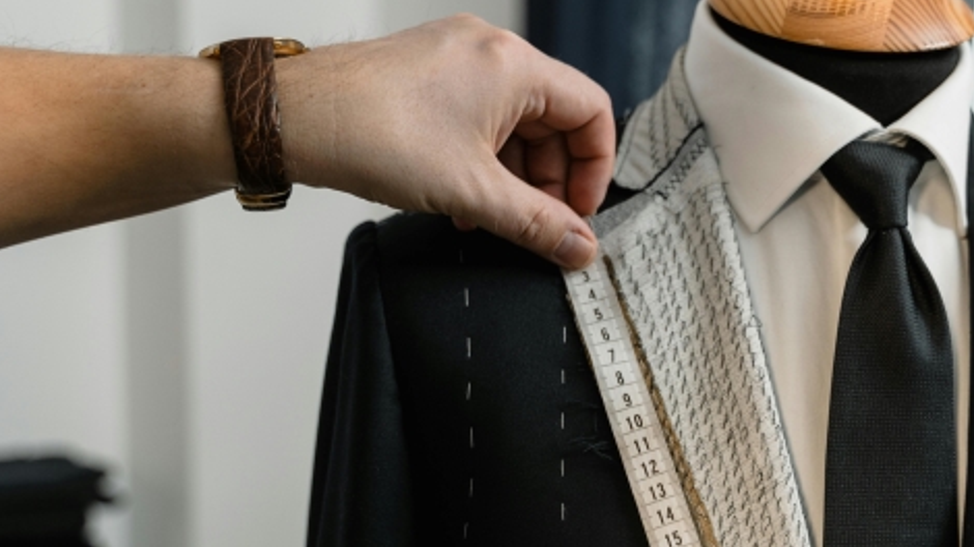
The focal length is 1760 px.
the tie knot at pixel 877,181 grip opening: 4 cm
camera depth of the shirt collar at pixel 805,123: 73 cm
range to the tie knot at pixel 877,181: 71 cm
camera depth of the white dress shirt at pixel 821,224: 74 cm
